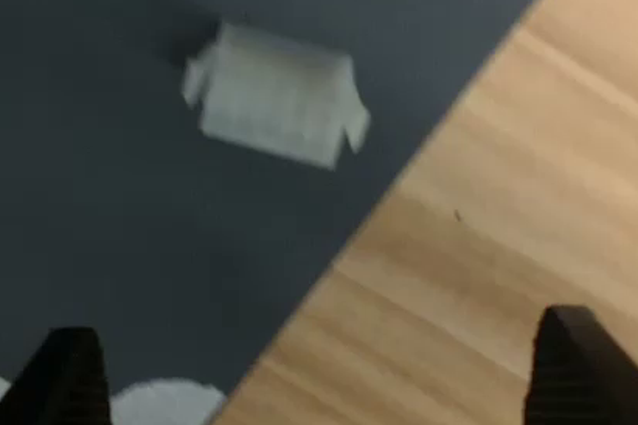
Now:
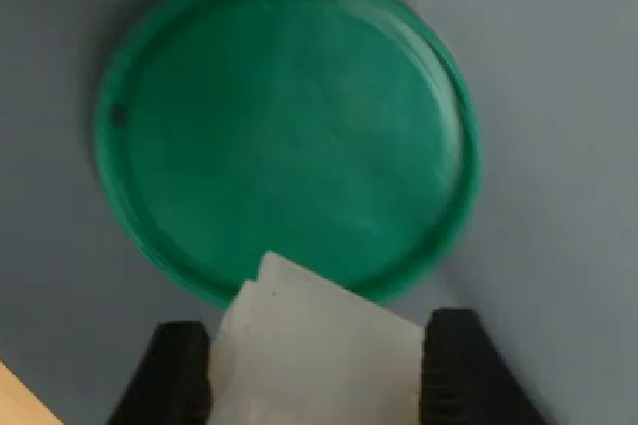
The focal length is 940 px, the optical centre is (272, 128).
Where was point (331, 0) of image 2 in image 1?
out of view
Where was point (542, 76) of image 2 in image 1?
out of view
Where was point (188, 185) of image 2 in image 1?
out of view
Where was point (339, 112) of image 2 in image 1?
out of view
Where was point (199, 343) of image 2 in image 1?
on the gripper
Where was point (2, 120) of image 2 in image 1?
out of view
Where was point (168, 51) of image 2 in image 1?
out of view
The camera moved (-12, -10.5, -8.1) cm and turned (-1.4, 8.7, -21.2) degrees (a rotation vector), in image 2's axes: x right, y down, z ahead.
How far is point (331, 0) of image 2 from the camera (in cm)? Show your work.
Same point in image 1: out of view, so can't triangulate
Depth ≈ 20.7 cm
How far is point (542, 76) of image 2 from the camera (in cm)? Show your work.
Same point in image 1: out of view, so can't triangulate
Depth ≈ 21.4 cm
